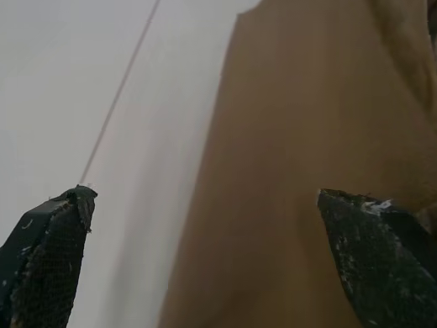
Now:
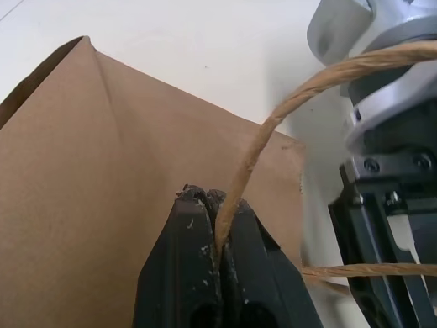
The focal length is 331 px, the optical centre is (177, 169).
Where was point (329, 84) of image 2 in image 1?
moved
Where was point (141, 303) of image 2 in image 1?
on the gripper
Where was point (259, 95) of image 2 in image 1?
out of view
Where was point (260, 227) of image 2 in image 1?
on the gripper
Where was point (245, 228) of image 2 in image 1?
on the gripper
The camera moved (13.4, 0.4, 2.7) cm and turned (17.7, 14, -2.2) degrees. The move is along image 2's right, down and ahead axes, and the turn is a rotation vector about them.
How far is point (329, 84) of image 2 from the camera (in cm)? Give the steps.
Match in image 1: it moved, so can't triangulate
Depth by eye ~ 6.4 cm
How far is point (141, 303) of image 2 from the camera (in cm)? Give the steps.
Match in image 1: it moves with the camera, so can't triangulate
Depth by eye ~ 6.0 cm
